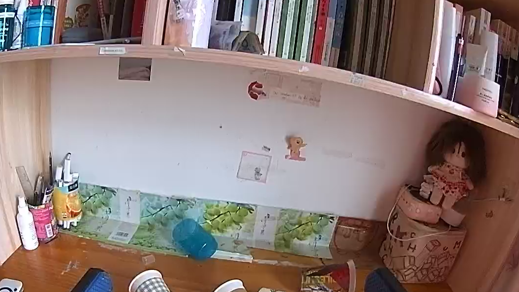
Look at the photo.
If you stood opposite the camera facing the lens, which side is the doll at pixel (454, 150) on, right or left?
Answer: Left.
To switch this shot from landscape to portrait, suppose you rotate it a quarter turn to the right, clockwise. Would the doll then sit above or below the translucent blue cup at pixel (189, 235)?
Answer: Below.
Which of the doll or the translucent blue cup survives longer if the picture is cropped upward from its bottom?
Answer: The doll.
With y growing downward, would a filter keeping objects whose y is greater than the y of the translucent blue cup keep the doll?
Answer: No.
